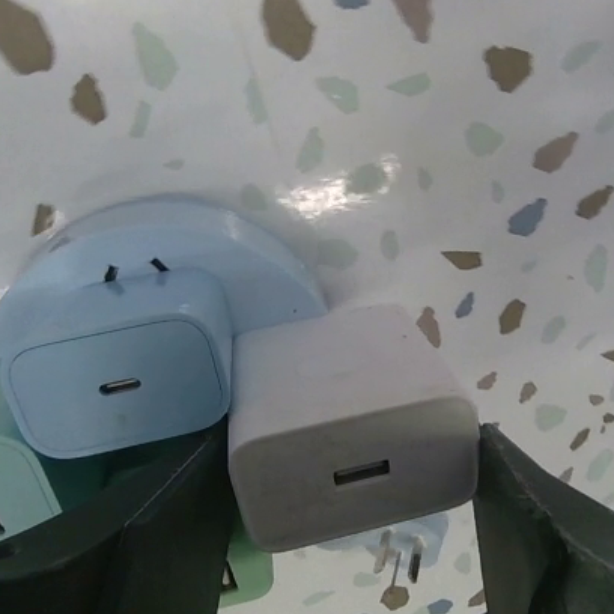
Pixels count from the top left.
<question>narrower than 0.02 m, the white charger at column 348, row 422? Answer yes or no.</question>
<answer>no</answer>
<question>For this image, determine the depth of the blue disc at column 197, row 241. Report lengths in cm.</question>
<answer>15.5 cm</answer>
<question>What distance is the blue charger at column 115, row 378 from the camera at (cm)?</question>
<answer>12.2 cm</answer>
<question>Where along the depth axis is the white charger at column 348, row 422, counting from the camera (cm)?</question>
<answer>11.9 cm</answer>
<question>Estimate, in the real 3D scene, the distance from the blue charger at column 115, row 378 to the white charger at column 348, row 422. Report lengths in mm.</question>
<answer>50 mm</answer>
